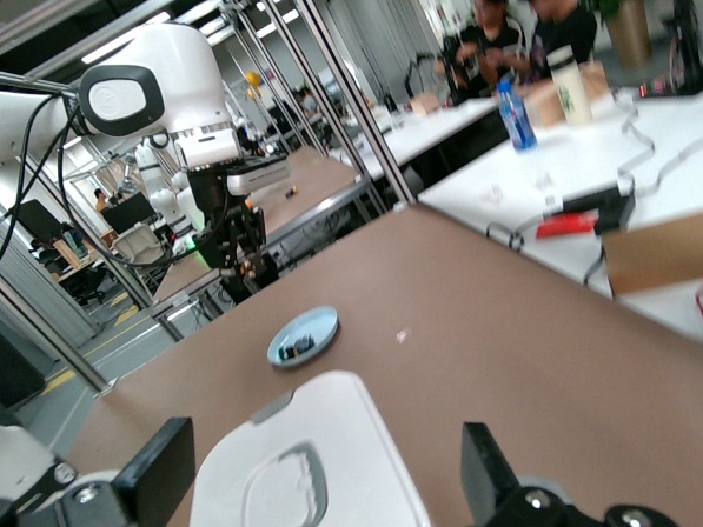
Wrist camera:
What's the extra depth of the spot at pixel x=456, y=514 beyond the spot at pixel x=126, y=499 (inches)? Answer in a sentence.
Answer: The depth gap between the spot at pixel x=126, y=499 and the farther spot at pixel x=456, y=514 is 15.8 inches.
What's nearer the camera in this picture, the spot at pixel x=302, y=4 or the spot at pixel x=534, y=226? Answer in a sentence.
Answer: Between the spot at pixel x=302, y=4 and the spot at pixel x=534, y=226, the one closer to the camera is the spot at pixel x=534, y=226.
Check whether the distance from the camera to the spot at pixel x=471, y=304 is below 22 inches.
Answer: Nope.
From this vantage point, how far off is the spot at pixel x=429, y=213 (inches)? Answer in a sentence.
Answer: From the lens, the spot at pixel x=429, y=213 is about 52.4 inches away.
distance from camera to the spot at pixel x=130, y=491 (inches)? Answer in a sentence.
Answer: The camera is separated from the spot at pixel x=130, y=491 by 4.5 inches.
